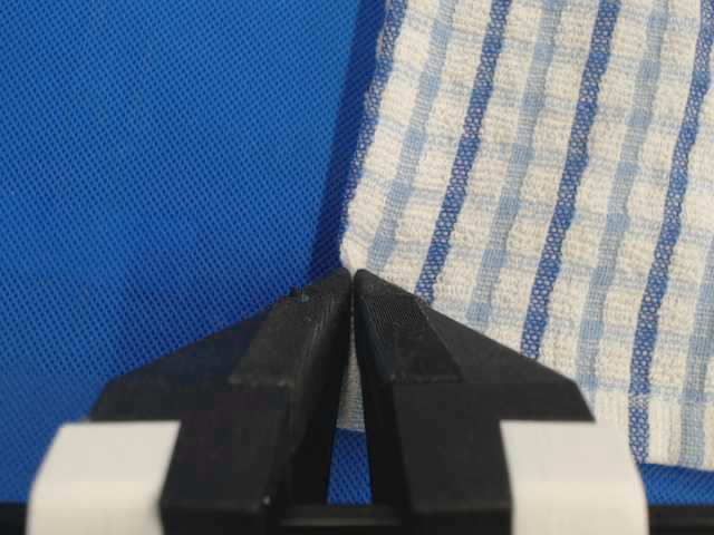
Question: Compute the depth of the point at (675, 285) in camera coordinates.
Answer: 179 millimetres

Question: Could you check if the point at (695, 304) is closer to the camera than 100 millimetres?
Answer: no

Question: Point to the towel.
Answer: (536, 200)

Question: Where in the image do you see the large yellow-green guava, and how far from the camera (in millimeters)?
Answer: large yellow-green guava not visible

